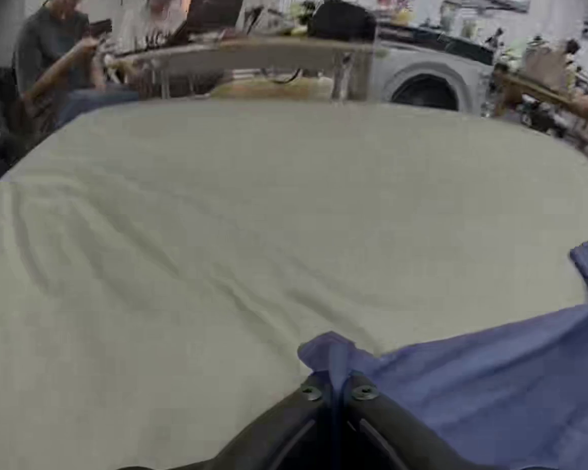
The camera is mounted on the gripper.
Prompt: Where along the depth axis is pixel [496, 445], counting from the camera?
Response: The camera is 13.9 centimeters from pixel [496, 445].

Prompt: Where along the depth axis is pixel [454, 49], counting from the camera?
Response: The camera is 94.8 centimeters from pixel [454, 49].

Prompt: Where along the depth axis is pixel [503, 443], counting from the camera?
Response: The camera is 14.0 centimeters from pixel [503, 443].

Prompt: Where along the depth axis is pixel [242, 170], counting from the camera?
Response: The camera is 44.9 centimeters from pixel [242, 170].

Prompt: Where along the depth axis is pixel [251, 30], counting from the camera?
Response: The camera is 102.1 centimeters from pixel [251, 30].

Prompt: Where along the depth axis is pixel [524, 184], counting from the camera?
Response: The camera is 47.2 centimeters from pixel [524, 184].

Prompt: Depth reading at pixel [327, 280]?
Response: Approximately 28.3 centimeters.

